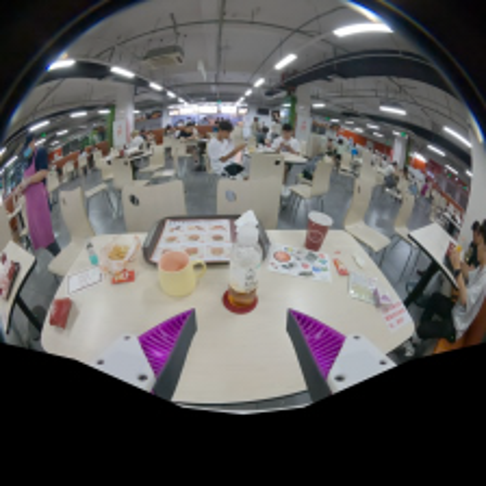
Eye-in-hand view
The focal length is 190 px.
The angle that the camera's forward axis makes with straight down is 54 degrees.
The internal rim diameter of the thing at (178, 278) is 3.1 inches.
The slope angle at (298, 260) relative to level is 1 degree.
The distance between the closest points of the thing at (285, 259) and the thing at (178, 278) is 8.2 inches.
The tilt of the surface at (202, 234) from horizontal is 1 degree.
